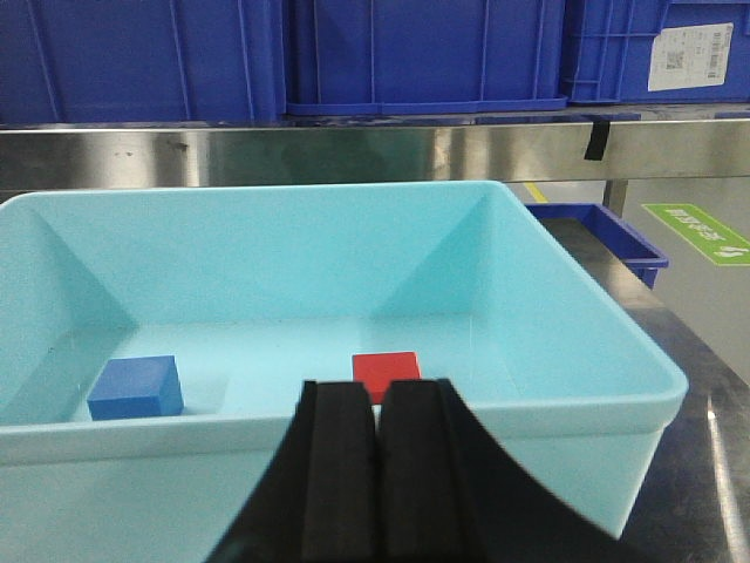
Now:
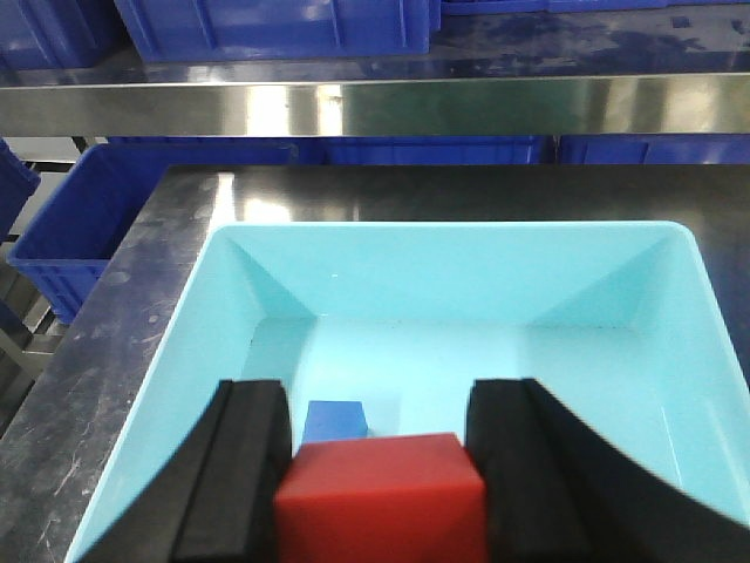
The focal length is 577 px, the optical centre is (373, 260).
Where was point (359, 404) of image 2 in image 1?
[170, 361]
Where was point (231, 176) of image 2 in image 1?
hidden
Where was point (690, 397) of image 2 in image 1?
[525, 317]
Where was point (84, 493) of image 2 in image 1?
out of view
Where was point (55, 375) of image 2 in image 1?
out of view
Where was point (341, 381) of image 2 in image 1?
hidden
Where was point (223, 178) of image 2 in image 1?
hidden
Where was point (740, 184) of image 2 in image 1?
[559, 228]
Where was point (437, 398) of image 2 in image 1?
[271, 377]
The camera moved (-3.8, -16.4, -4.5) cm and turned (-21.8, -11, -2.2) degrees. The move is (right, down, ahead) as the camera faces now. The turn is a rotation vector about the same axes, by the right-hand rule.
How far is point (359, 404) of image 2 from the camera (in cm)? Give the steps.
Match in image 1: (170, 361)
Lens distortion: small
Corrected for the turn = (170, 361) rotated by (21.8, 11, 2.2) degrees = (289, 133)
Parallax in y = 133 - 404 = -271 px
Pixels from centre = 133 - 260 = -127 px
Depth = (focal length * move down - pixels from centre * move ahead) / parallax = (577 * (-16.4) - (-127) * (-4.5)) / (-271) = (-9462.8 - 571.5) / (-271) = -10034.3 / (-271) = 37.0 cm
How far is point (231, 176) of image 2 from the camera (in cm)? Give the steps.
Match in image 1: hidden, so can't triangulate
Estimated depth: about 59.4 cm
